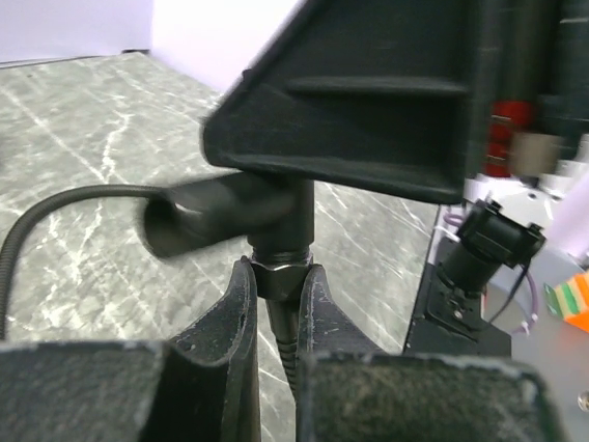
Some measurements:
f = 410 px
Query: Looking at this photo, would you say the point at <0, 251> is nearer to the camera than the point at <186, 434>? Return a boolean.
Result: false
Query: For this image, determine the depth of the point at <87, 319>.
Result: 35 centimetres
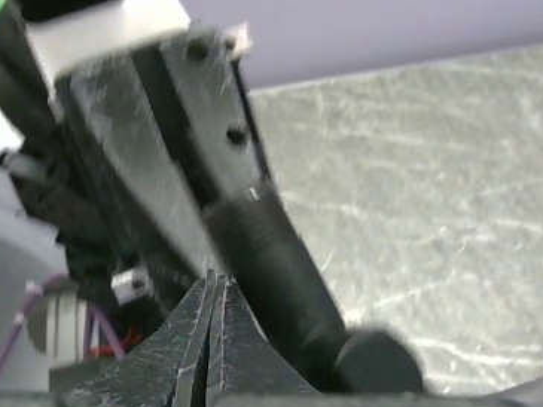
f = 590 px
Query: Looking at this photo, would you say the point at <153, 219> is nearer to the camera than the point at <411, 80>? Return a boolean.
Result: true
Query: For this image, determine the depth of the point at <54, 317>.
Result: 52 centimetres
